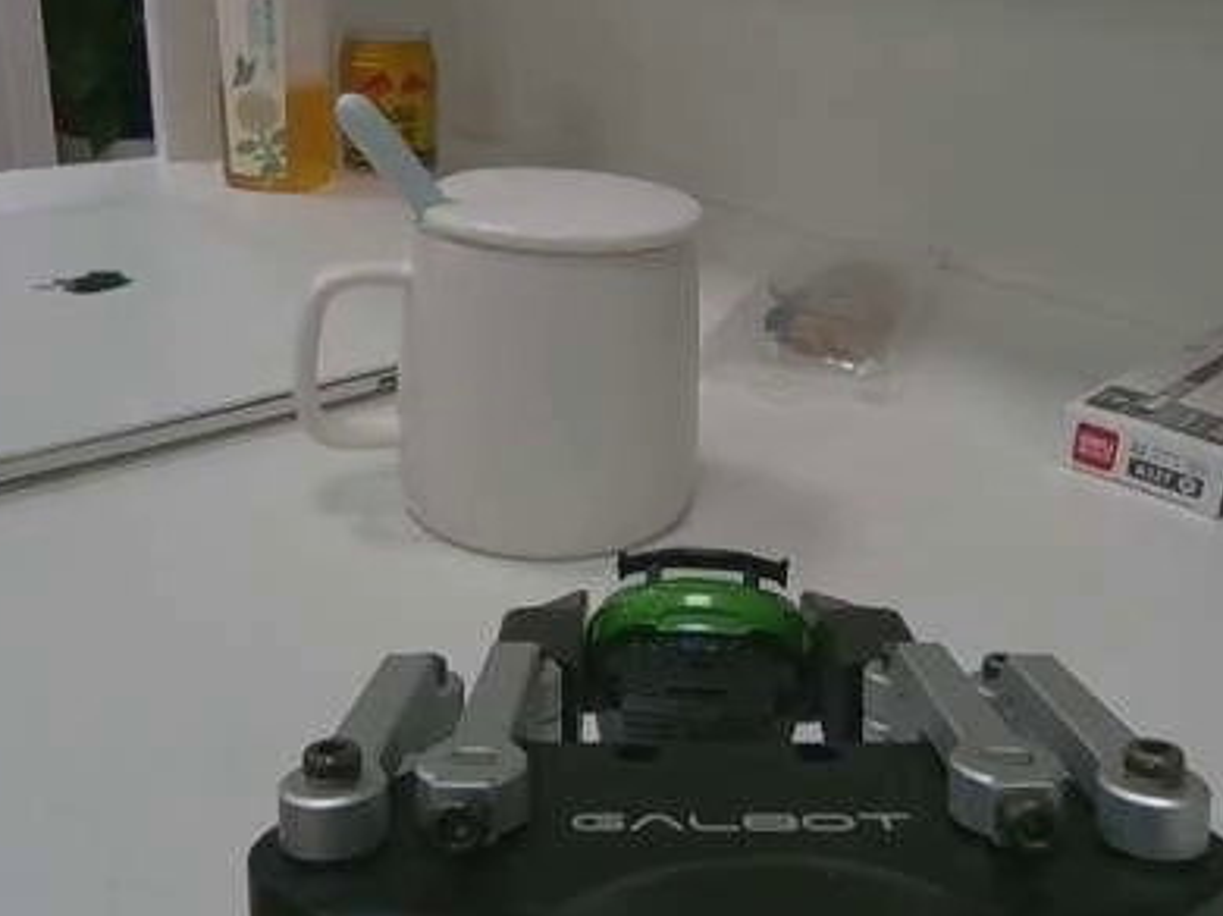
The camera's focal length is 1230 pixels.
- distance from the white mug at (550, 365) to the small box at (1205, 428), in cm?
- ~23 cm
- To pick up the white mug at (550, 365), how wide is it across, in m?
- ~0.12 m
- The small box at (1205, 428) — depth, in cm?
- ~41 cm
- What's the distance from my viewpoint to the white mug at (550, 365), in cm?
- ~33 cm
